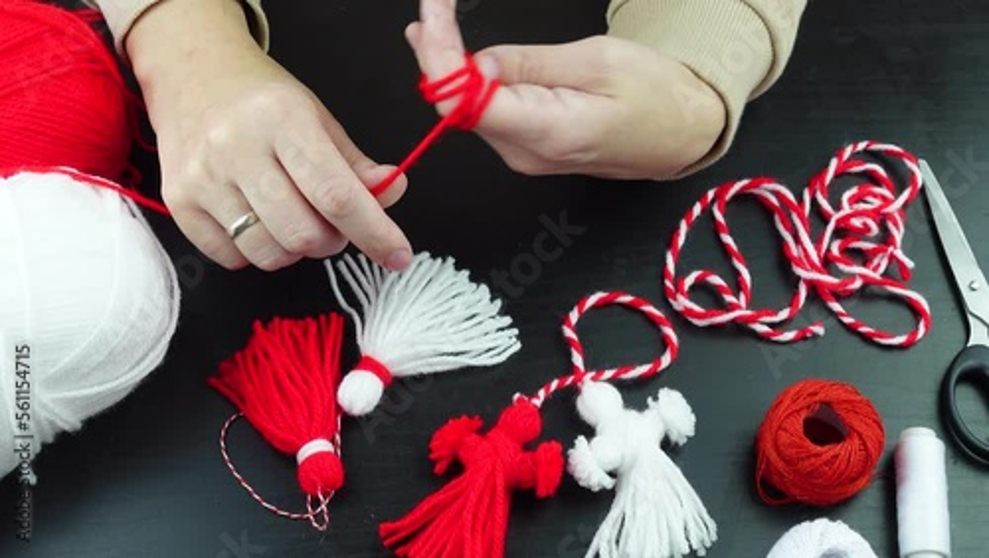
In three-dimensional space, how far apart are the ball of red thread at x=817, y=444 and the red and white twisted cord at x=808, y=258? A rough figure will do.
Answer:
Roughly 12 centimeters in a straight line.
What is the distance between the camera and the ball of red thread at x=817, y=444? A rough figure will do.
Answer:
It's roughly 99 centimeters from the lens.
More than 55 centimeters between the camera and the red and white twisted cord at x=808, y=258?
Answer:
Yes.
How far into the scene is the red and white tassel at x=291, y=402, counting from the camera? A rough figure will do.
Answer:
Depth: 99 centimeters.
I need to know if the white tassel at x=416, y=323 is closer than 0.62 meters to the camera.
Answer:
No.
